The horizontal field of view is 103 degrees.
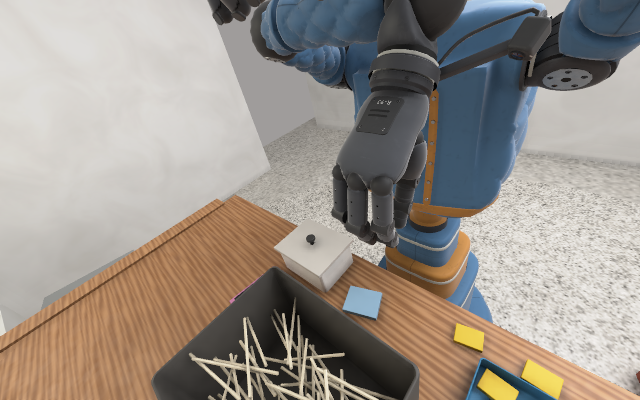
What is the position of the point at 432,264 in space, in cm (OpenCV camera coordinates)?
(39.0, 22.3, 87.9)

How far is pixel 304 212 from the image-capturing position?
2.29 metres

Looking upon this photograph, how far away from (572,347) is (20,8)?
3.39 metres

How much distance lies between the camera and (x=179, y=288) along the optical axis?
870mm

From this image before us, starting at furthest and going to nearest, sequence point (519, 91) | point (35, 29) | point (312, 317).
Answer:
point (35, 29) > point (312, 317) > point (519, 91)

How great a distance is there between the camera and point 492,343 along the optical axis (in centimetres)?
54.6

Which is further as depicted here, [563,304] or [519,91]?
[563,304]

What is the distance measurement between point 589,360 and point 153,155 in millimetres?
2984

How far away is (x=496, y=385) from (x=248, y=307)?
1.650 feet

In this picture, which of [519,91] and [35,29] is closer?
[519,91]

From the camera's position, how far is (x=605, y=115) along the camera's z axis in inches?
71.71

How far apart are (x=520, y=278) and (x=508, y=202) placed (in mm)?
677

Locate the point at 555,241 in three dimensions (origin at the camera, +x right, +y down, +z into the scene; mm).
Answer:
(1414, 249, 1523)

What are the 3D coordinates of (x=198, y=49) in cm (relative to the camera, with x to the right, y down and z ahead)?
(-106.0, -131.3, 221.4)

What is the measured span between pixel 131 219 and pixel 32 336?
1538 millimetres

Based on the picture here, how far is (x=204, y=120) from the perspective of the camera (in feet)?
7.90

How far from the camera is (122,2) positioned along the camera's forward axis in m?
1.79

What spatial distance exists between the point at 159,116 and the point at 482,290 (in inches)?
104.30

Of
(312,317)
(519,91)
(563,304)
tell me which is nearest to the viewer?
(519,91)

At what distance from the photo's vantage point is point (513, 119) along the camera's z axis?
1.637 feet

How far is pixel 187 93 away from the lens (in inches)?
88.33

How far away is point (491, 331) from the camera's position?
56.5 centimetres

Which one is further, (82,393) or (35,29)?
(35,29)
